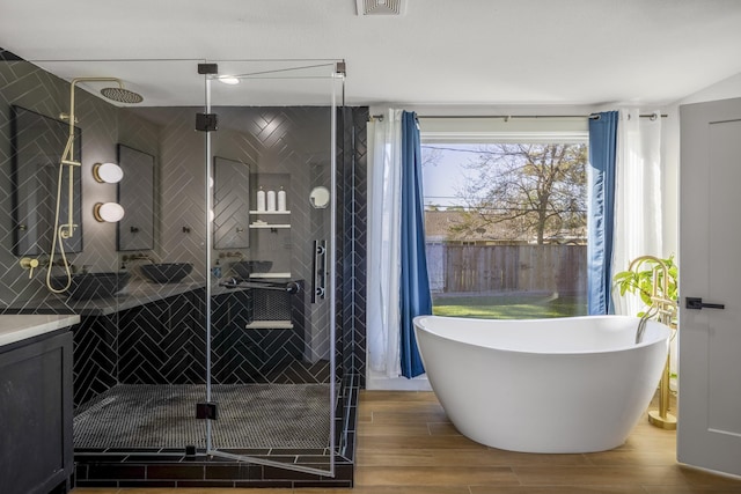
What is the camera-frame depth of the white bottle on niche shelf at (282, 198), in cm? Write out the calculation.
Opposite edges: (281, 187), (282, 212)
Actual span across the line of sight ~ 17.6 cm
Span in the image = sqrt((282 - 281)**2 + (212 - 187)**2) = 25 px
Focal length ~ 450 px
Depth = focal length * actual span / span in the image = 450 * 17.6 / 25 = 316.8 cm
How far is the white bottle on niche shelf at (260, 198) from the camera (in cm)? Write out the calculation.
Opposite edges: (261, 187), (261, 212)
Actual span across the line of sight ~ 17.7 cm
Span in the image = 212 - 187 = 25 px
Depth = focal length * actual span / span in the image = 450 * 17.7 / 25 = 318.6 cm
